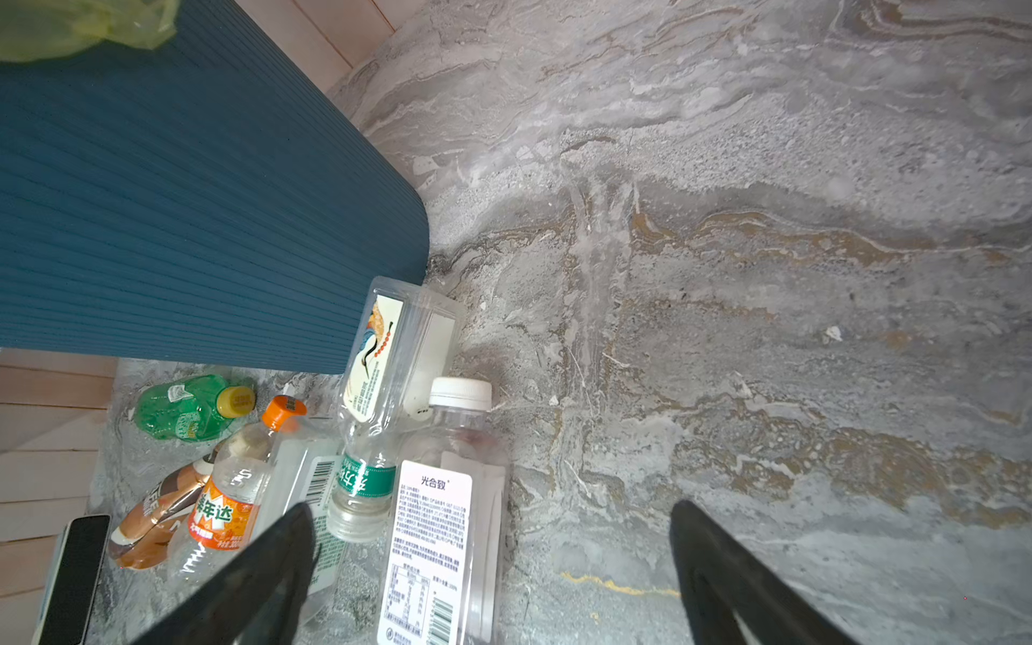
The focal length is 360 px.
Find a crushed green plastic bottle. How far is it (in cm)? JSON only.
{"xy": [188, 408], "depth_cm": 39.8}
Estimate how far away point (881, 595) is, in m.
0.144
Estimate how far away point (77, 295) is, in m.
0.157
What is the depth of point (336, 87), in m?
0.482
